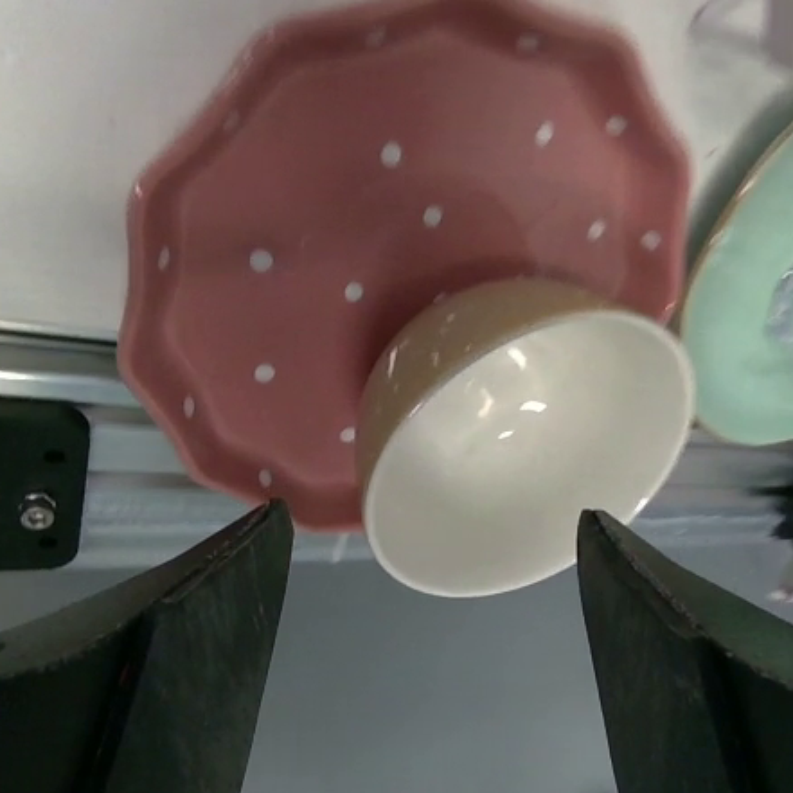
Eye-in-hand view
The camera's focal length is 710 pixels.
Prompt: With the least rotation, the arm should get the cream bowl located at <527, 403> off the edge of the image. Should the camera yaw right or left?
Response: left

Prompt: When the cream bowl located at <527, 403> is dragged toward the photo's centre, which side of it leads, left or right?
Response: left

